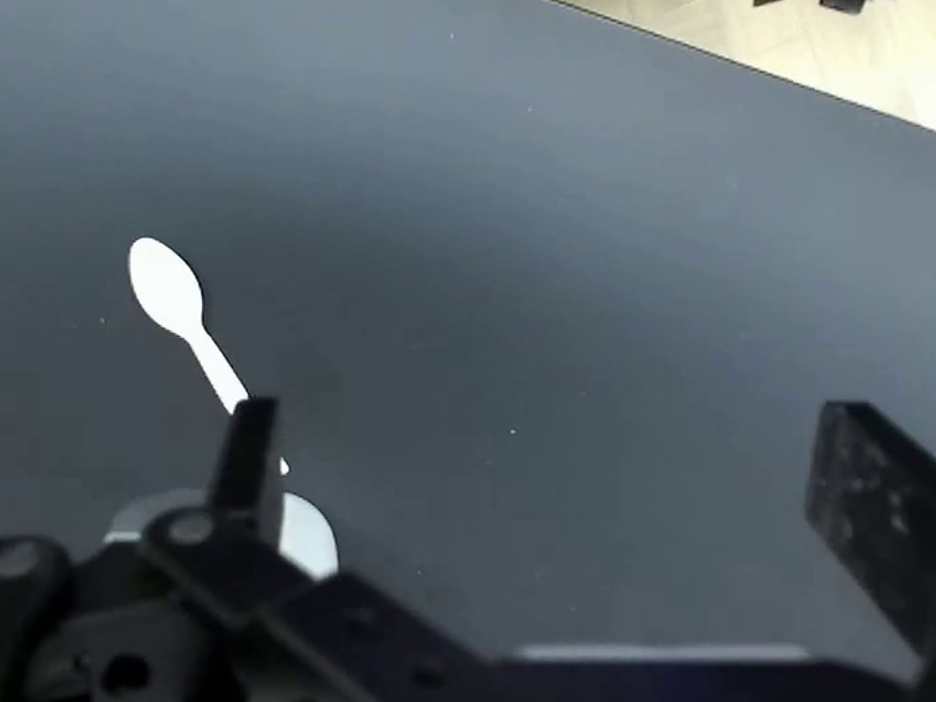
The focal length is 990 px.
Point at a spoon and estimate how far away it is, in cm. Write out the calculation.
Location: (162, 278)
Edges: (131, 246), (234, 369)
Size in the image = √((234 - 131)² + (369 - 246)²) = 160 px
Actual size ≈ 8.3 cm
Depth = focal length · actual size / size in the image = 990 · 8.3 / 160 = 51.4 cm
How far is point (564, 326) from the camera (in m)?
0.517
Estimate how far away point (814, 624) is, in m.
0.560
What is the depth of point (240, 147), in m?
0.495
